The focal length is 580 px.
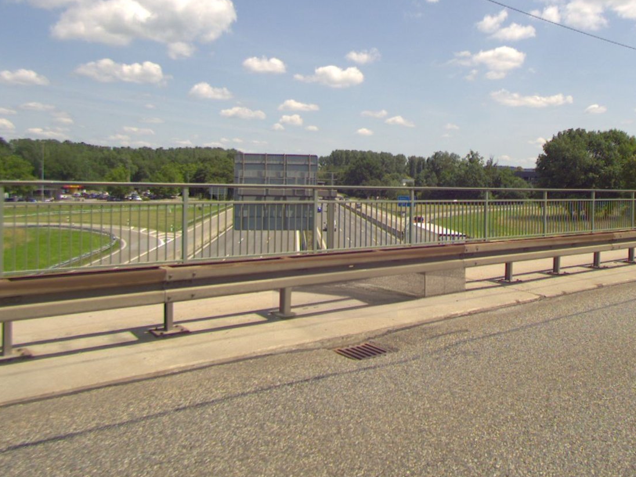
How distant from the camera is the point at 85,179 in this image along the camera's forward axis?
325 inches

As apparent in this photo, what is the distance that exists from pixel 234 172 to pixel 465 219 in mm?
22359

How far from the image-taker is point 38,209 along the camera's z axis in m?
8.16

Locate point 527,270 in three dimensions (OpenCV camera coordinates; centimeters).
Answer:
(358, 53, 959)

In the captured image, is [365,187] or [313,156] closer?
[365,187]

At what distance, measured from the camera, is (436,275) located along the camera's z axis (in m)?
9.00

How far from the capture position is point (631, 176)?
4638cm

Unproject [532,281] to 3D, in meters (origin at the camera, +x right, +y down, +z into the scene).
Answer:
(3.29, 0.64, 8.62)

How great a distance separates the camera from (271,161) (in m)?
33.6

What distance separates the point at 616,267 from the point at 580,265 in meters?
0.64

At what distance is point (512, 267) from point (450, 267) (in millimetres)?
1794

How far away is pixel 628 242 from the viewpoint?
33.1 ft

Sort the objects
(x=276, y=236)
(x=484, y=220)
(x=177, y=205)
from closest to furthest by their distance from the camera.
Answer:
(x=177, y=205)
(x=276, y=236)
(x=484, y=220)

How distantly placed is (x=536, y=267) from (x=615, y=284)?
4.83ft

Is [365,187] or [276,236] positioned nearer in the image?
[276,236]

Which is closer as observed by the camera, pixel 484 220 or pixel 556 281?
pixel 556 281

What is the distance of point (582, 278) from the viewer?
8.92 metres

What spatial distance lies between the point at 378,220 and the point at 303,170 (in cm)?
2188

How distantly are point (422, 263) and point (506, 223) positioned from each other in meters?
7.40

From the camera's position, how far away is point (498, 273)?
9.34m

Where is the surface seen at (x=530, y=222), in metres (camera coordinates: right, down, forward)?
(5.43, -0.38, 14.30)

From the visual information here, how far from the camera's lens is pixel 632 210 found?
1728 centimetres

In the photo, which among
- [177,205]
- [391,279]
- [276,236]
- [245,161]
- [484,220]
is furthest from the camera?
[245,161]
